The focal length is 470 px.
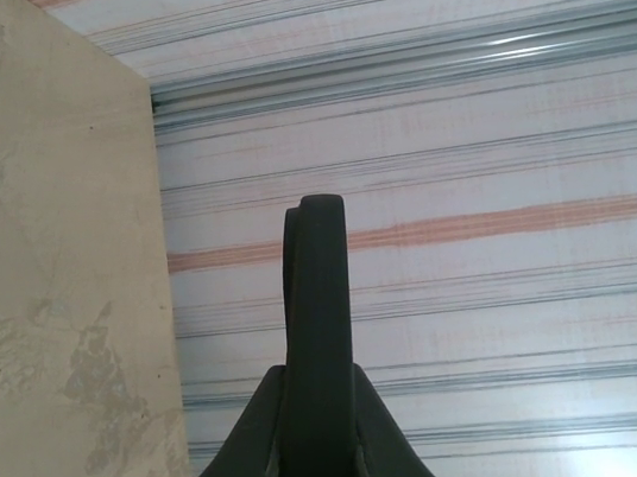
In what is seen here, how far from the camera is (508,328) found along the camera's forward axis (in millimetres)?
680

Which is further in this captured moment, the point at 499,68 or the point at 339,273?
the point at 499,68

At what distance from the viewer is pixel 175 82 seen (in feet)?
2.255

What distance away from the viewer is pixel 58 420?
0.417 metres

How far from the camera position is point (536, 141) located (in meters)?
0.674

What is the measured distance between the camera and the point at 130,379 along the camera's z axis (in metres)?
0.541

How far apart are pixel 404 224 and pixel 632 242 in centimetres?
31.8

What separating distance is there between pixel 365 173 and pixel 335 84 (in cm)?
14.2

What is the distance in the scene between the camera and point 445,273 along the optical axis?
69.0cm

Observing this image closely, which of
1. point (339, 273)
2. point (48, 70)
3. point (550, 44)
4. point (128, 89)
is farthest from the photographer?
point (550, 44)

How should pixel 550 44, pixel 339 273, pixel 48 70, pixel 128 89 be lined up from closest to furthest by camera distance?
pixel 339 273, pixel 48 70, pixel 128 89, pixel 550 44

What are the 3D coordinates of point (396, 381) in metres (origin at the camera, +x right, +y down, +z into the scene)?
(0.116, 0.213, 0.699)

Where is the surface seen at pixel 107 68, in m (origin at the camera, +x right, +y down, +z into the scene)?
(-0.264, -0.213, 0.563)

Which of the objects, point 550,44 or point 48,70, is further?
point 550,44

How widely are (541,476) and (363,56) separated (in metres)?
0.657

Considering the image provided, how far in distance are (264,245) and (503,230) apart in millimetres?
356

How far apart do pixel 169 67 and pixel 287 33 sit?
178 millimetres

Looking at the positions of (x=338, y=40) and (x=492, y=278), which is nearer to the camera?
(x=338, y=40)

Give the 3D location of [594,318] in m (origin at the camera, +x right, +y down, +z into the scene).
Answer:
(0.392, 0.114, 0.666)

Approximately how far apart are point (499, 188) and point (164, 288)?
0.504 meters

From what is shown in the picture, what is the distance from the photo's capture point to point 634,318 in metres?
0.660

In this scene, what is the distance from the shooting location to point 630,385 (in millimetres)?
660

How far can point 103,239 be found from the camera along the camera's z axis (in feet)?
1.703
